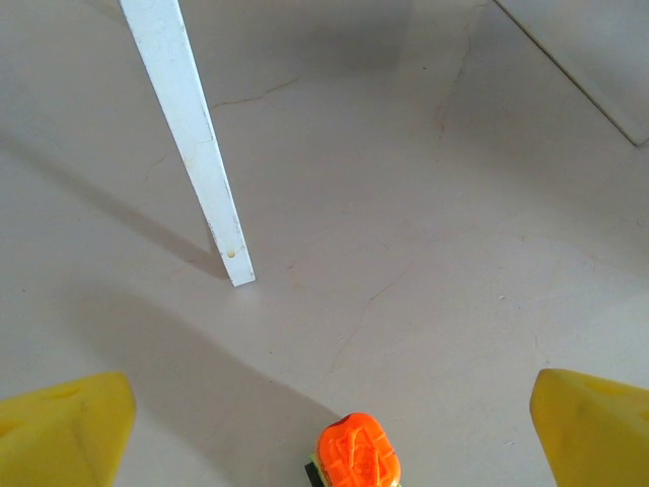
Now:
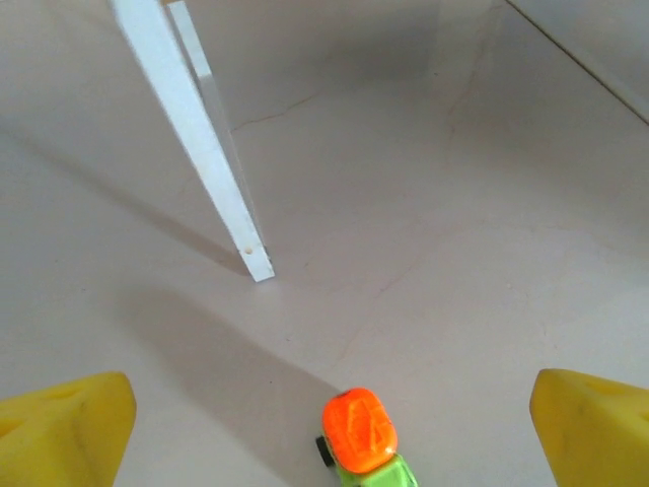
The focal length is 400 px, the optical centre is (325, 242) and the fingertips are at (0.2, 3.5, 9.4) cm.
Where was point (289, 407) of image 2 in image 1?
[273, 429]
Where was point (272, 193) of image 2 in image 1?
[250, 186]
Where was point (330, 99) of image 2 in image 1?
[312, 86]
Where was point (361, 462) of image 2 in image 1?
out of view
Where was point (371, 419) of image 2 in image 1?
[375, 450]
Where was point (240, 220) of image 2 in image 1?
[227, 221]
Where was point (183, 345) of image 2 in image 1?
[148, 357]
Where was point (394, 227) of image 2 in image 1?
[384, 230]
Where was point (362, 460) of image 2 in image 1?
out of view
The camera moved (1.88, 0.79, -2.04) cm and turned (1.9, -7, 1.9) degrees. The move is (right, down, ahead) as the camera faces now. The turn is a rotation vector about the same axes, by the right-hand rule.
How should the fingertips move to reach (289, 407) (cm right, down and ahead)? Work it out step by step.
Same point in image 1: (273, 429)
Lens distortion: small
Without the rotation = (273, 429) rotated by (-1.9, 7, -1.9) degrees = (328, 445)
Parallax in x = 328 − 289 = 39 px
Pixels from centre = 328 − 325 = 3 px
Depth = (focal length × move right − pixels from centre × move ahead) / parallax = (400 × 1.88 − 3 × (-2.04)) / 39 = (752 − (-6.12)) / 39 = 758.12 / 39 = 19.4 cm
Right of the camera = (x − centre x) × depth / focal length = (289 − 325) × 19.4 / 400 = -1.7 cm
Down from the camera = (y − centre y) × depth / focal length = (407 − 242) × 19.4 / 400 = 8.0 cm
From the fingertips = (right, down, depth) − fingertips = (-1.7, 8.0, 19.4) − (0.2, 3.5, 9.4) = (-1.9, 4.5, 10.0) cm
Is that point where the fingertips would close? no
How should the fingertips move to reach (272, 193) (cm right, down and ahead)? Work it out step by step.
Same point in image 1: (250, 186)
Lens distortion: small
Without the rotation = (250, 186) rotated by (-1.9, 7, -1.9) degrees = (298, 202)
Parallax in x = 298 − 272 = 26 px
Pixels from centre = 298 − 325 = -27 px
Depth = (focal length × move right − pixels from centre × move ahead) / parallax = (400 × 1.88 − (-27) × (-2.04)) / 26 = (752 − 55.08) / 26 = 696.92 / 26 = 26.8 cm
Right of the camera = (x − centre x) × depth / focal length = (272 − 325) × 26.8 / 400 = -3.6 cm
Down from the camera = (y − centre y) × depth / focal length = (193 − 242) × 26.8 / 400 = -3.3 cm
From the fingertips = (right, down, depth) − fingertips = (-3.6, -3.3, 26.8) − (0.2, 3.5, 9.4) = (-3.8, -6.8, 17.4) cm
Is that point where the fingertips would close? no
